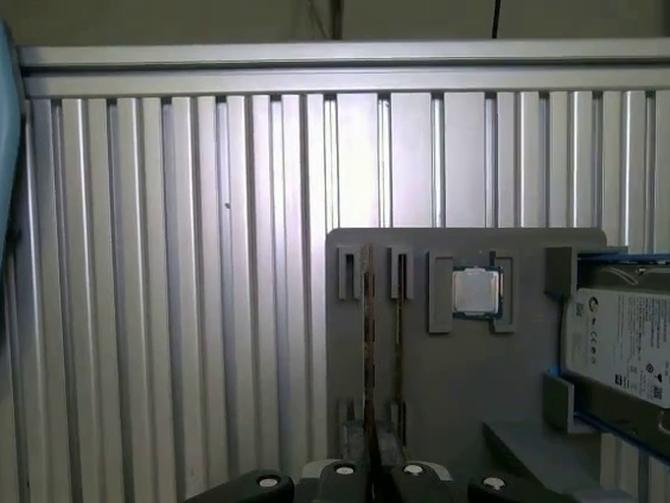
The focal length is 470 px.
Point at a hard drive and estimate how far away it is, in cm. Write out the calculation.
Pixel: (638, 317)
Endpoints: (637, 256), (637, 441)
Size in the image = 441 − 256 = 185 px
Physical size ≈ 10.3 cm
Depth = focal length × physical size ÷ size in the image = 470 × 10.3 ÷ 185 = 26.2 cm
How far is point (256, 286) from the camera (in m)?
0.35
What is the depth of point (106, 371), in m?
0.35
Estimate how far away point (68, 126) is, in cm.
33.7
